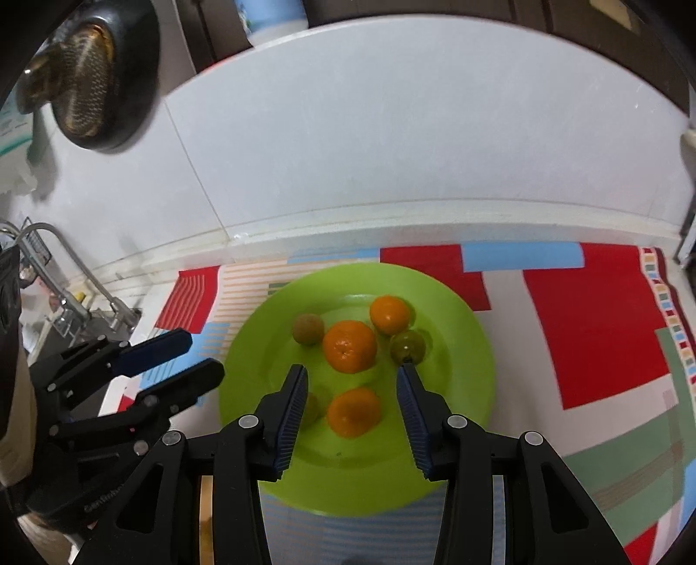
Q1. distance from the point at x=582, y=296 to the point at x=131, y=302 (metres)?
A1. 0.652 metres.

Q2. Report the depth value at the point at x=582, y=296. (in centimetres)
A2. 20.0 centimetres.

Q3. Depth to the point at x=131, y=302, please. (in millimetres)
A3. 359 millimetres.

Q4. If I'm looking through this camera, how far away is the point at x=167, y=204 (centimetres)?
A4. 27.1 centimetres.

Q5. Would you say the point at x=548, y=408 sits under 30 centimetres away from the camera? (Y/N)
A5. Y.

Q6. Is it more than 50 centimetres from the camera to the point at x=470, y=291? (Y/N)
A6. N.

